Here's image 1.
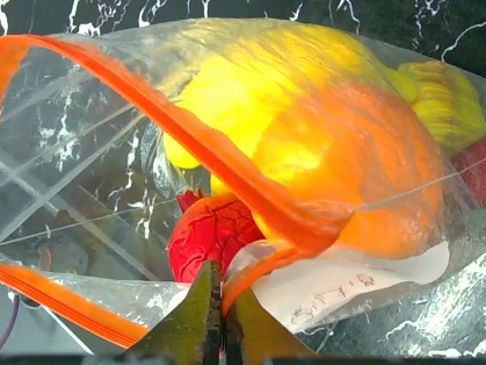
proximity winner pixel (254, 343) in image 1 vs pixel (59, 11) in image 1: pixel (254, 343) in image 1
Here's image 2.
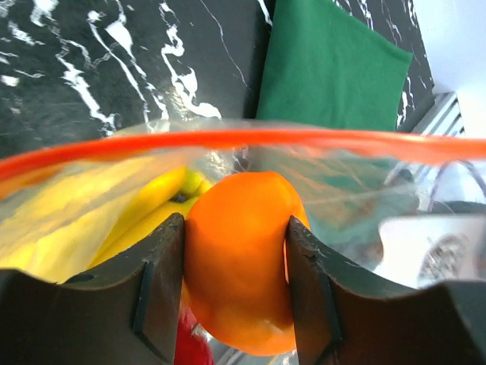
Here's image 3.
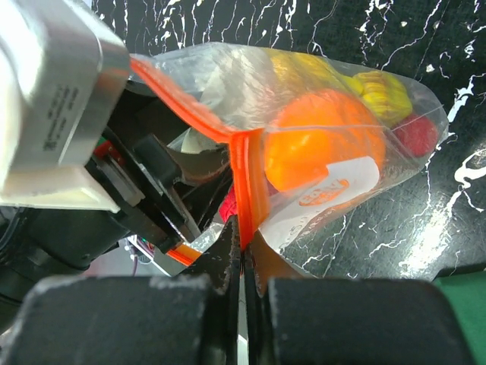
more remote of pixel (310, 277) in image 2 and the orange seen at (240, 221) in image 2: orange seen at (240, 221) in image 2
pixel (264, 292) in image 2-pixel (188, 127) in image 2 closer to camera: pixel (264, 292) in image 2
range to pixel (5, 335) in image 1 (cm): 53.6
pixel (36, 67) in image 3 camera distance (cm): 6.8
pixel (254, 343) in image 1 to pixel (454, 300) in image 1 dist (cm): 26.5
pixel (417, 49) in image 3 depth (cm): 27.1
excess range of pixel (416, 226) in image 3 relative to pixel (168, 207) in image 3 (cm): 14.1
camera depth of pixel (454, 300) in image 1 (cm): 30.1
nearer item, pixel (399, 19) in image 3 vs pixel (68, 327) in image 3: pixel (68, 327) in image 3
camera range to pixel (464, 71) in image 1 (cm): 28.3
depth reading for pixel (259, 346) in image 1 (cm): 8.0
